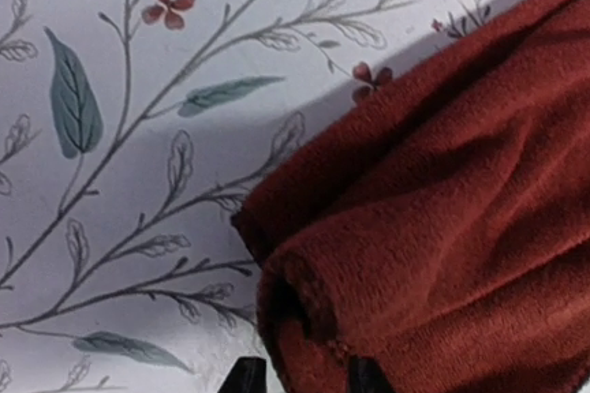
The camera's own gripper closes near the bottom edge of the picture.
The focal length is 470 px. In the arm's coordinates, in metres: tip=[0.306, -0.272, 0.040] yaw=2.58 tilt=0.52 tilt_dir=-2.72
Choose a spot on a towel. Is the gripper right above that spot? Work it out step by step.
Towel: pixel (434, 242)
Where the gripper would land: (291, 352)
Error right in the image: about 0.032 m
Error up in the image: about 0.027 m
Image right, in the arm's axes = (cos(yaw), sin(yaw)) = (cos(2.58), sin(2.58)) = (-0.846, 0.533)
Image up, in the arm's axes = (-sin(yaw), cos(yaw)) = (-0.533, -0.846)
Move = error right * image right + error up * image up = 0.032 * (-0.846, 0.533) + 0.027 * (-0.533, -0.846) = (-0.041, -0.006) m
Goal = tip + move = (0.306, -0.272) + (-0.041, -0.006) = (0.265, -0.278) m
Length of the move = sqrt((-0.041)^2 + (-0.006)^2) = 0.041 m
Lined up (within 0.02 m)? 0.041 >= 0.02, so no
